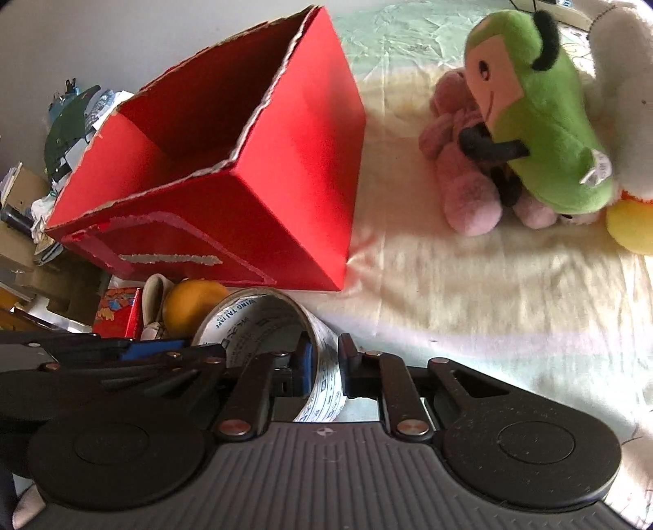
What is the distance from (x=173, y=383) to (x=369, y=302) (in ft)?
0.503

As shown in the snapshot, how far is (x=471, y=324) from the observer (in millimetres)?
175

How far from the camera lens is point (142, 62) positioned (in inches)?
21.23

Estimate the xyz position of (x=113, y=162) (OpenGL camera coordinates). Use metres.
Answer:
(-0.252, 0.121, -0.280)

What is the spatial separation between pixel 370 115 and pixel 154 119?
0.253 metres

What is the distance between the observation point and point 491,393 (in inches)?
2.69

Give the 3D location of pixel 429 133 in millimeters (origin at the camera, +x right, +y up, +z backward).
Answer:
(80, 102, -213)

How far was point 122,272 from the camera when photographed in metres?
0.267

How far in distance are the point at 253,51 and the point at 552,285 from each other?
0.984 feet

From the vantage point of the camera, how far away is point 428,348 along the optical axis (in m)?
0.178

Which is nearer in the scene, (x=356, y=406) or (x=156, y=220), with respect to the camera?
(x=156, y=220)

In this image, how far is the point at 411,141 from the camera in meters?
0.249

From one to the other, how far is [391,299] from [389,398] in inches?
5.38

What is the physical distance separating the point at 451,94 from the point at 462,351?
193mm

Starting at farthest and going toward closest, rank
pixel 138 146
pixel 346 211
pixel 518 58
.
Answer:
pixel 138 146
pixel 346 211
pixel 518 58

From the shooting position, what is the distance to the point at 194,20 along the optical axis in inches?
17.81

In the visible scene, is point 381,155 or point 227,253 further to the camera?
point 381,155

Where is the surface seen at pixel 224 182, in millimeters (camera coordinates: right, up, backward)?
(-41, 33, -115)

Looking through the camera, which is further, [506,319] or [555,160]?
[506,319]

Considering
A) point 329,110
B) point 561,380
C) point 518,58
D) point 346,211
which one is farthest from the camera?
point 346,211

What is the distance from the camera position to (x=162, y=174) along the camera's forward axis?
1.166ft

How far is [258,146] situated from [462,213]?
132 mm

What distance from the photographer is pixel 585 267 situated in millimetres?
154
